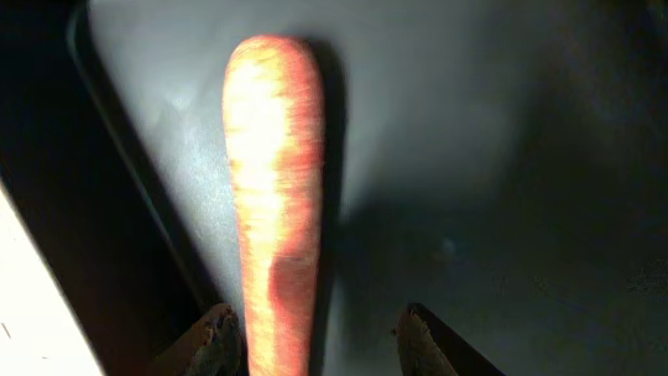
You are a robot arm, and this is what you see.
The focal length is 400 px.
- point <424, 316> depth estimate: 8.5 cm
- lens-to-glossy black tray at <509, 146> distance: 12.7 cm
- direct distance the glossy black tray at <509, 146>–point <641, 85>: 4.1 cm
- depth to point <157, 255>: 13.3 cm
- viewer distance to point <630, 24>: 12.0 cm
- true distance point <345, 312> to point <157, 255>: 6.7 cm
